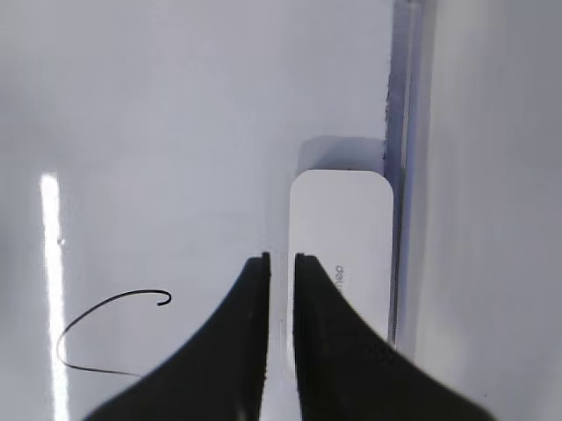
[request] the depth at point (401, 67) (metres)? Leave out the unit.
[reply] 0.265
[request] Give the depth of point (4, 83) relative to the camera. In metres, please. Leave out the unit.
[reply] 0.282
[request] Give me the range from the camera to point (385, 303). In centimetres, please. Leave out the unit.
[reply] 26.8
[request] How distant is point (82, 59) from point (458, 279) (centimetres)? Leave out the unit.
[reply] 28.3
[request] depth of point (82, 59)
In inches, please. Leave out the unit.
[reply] 10.9
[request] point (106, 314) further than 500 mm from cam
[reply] no
